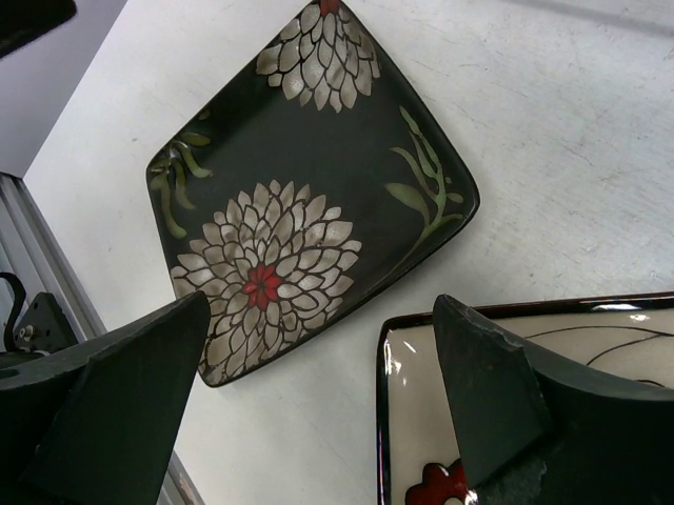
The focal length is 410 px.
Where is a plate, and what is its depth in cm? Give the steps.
Location: (314, 183)
Endpoints: (171, 276), (416, 94)
Span in the image = √((416 - 171)² + (276 - 94)²) = 305 px
Real span ≈ 19.5 cm
Distance = focal length × real span / span in the image = 410 × 19.5 / 305 = 26.2 cm
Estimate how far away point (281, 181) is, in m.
0.27
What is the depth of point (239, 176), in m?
0.29
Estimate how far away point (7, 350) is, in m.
0.39
